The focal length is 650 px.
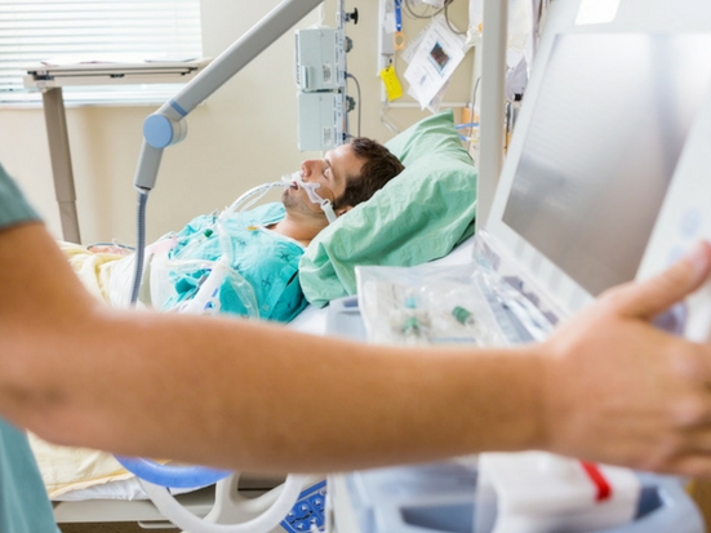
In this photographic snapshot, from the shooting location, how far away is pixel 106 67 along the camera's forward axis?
8.66 ft

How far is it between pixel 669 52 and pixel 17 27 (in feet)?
11.7

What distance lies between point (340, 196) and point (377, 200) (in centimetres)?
79

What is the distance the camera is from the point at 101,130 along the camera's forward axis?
332cm

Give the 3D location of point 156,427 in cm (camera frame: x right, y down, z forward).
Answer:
(-10, 8, 33)

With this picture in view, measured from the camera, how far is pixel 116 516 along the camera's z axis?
62.1 inches

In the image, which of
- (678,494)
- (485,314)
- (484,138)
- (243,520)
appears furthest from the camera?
(243,520)

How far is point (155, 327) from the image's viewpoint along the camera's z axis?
1.13ft

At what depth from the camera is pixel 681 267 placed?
0.42 meters

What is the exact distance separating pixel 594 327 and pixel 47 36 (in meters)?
3.62

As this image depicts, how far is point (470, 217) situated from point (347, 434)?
3.52ft

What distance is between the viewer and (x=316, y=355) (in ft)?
1.16

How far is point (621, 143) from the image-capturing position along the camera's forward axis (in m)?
0.60

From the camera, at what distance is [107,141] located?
10.9ft

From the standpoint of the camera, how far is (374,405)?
1.14 ft

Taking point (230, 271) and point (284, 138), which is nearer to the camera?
point (230, 271)

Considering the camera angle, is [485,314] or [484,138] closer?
[485,314]

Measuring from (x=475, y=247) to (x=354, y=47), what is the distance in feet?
8.00

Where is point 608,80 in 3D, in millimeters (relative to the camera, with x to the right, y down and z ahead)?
(245, -181, 641)

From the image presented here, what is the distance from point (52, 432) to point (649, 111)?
52 centimetres

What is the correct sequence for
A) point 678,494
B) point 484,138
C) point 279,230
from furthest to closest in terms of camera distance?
point 279,230
point 484,138
point 678,494

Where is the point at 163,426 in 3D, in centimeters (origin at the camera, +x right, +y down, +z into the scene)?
(-10, 8, 33)

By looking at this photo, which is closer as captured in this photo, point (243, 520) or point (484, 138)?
point (484, 138)
